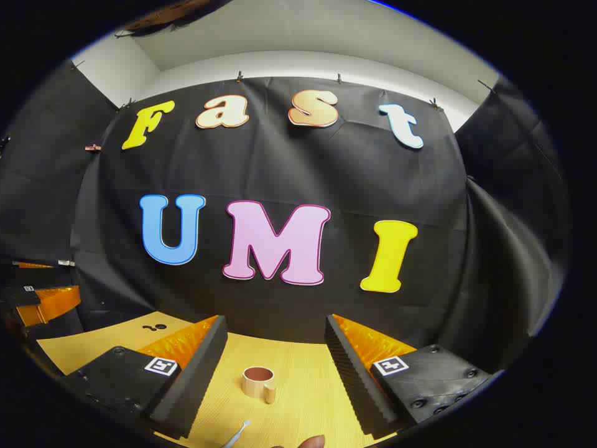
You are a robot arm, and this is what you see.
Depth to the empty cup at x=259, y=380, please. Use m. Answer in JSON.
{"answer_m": 0.335}
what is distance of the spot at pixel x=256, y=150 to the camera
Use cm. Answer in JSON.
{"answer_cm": 67.9}
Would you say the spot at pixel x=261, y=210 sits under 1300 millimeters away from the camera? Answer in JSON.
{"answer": true}
